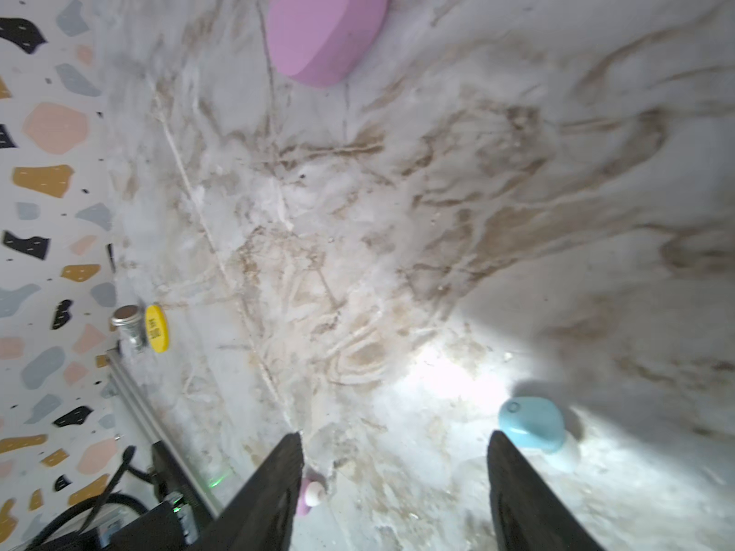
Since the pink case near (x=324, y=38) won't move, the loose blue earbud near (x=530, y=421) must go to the left in the image to meet it.
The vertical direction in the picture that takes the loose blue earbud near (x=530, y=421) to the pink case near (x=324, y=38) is up.
